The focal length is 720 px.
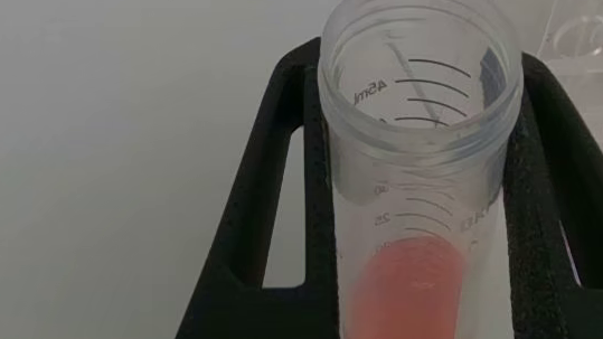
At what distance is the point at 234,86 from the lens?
13.37 inches

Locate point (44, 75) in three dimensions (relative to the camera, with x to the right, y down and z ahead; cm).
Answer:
(-9.4, -3.5, 26.8)

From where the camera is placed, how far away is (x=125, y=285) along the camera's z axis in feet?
0.997

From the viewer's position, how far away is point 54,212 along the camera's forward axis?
0.277 meters

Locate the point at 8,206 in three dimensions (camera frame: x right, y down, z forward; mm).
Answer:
(-103, 12, 264)

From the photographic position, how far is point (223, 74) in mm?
334

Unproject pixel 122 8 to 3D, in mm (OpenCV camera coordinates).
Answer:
(-71, -65, 289)

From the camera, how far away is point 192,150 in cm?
32.5

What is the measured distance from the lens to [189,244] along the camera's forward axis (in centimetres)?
32.8

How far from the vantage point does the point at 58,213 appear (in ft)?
0.914

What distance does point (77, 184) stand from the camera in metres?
0.284

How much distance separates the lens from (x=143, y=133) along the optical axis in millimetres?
304
